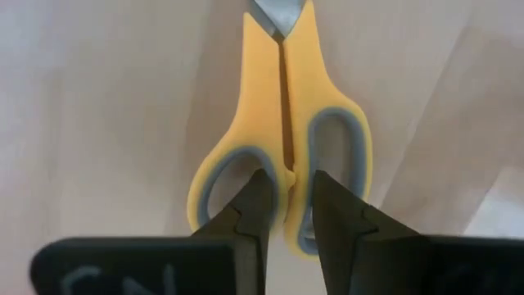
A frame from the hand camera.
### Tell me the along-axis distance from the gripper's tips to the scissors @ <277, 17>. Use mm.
Around 8 mm.

